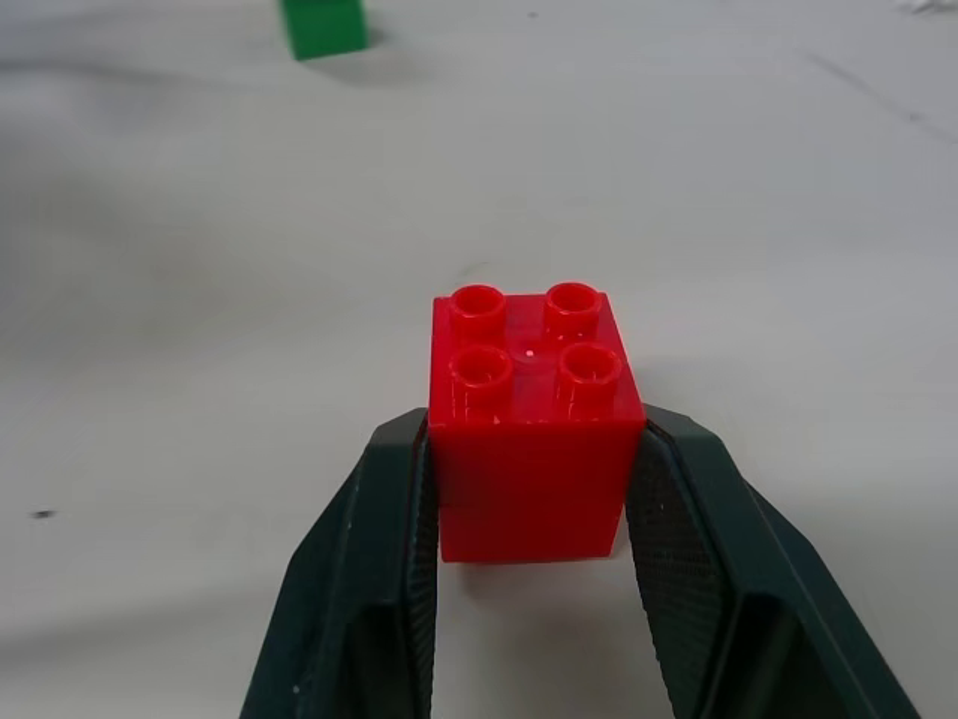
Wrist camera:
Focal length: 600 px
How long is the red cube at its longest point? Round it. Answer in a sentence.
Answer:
The physical length of the red cube comes to roughly 0.04 m.
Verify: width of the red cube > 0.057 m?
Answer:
no
